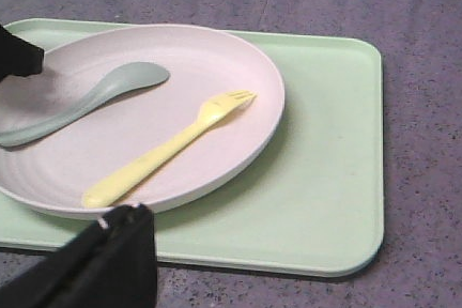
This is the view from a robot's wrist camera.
### L/R offset to the plate at [46, 173] from the tips? Roughly is fine.
189 mm left

### The tray at [301, 213], left or right of the fingertips, and how much? Roughly is fine.
9 mm left

### Which is closer to your fingertips, the spoon at [134, 75] or the fork at [219, 106]?
The fork

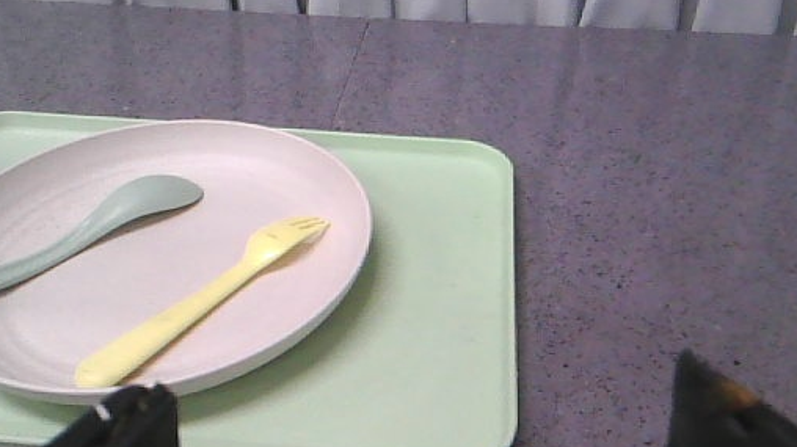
### L/R offset to the plate at [22, 339] from the tips? Roughly is fine.
188 mm left

### The tray at [396, 394], left or right of the fingertips, and how much? Roughly is fine.
8 mm left

### Which is closer to your fingertips, the fork at [116, 359] or the spoon at [148, 195]?
The fork

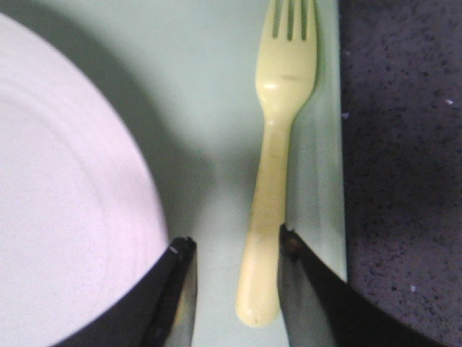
### L/R offset to the fork at [286, 64] from the tips? Roughly is fine.
22 mm right

### The plate at [82, 225], left or right of the fingertips, and how much? Roughly is fine.
76 mm left

